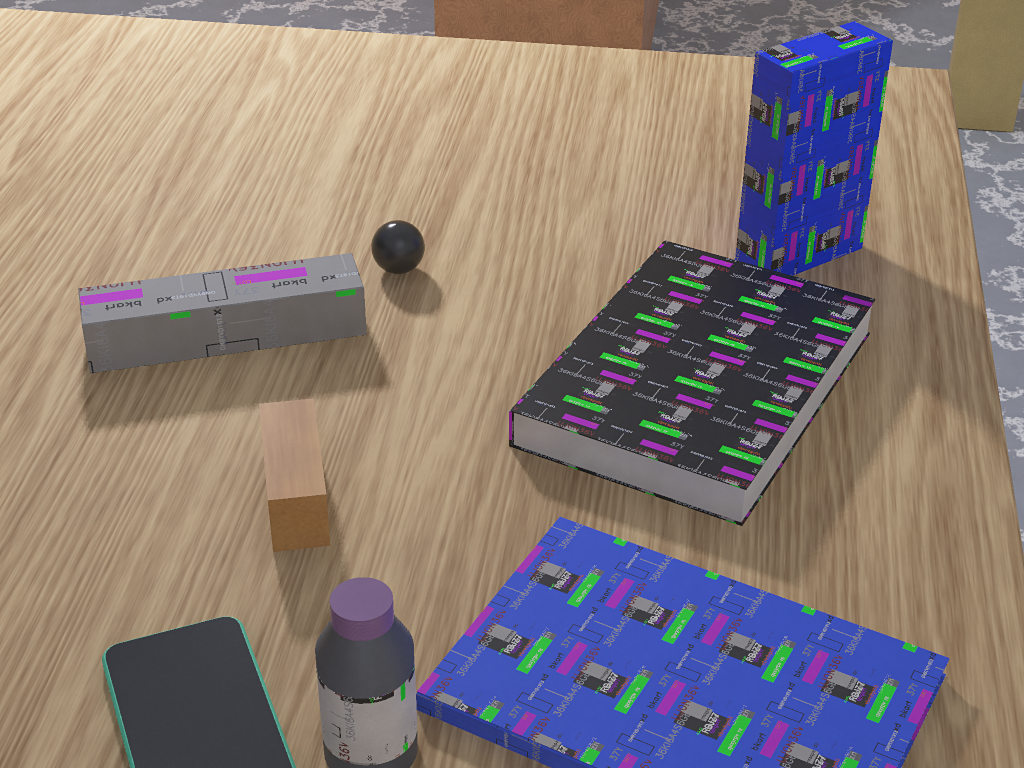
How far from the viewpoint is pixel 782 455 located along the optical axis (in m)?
1.05

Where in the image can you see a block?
(294, 475)

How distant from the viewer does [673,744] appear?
852mm

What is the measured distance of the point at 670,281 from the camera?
1.17 m

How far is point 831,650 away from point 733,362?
0.802ft

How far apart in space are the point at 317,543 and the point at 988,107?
6.766ft

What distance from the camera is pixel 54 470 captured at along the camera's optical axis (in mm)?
1046

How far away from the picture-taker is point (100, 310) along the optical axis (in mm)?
1117

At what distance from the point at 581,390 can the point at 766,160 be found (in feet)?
0.76

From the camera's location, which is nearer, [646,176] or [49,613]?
[49,613]

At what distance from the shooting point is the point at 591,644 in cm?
90.9

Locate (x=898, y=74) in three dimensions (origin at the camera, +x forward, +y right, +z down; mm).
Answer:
(1497, 340, -273)

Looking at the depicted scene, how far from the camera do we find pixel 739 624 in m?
0.92

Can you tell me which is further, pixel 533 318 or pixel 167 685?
pixel 533 318

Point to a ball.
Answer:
[398,247]

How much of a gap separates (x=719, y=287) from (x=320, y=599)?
0.38m

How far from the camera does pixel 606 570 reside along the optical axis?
0.96 meters

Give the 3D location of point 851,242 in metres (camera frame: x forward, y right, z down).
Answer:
(1.248, 0.249, -0.104)

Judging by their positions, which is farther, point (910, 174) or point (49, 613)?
point (910, 174)
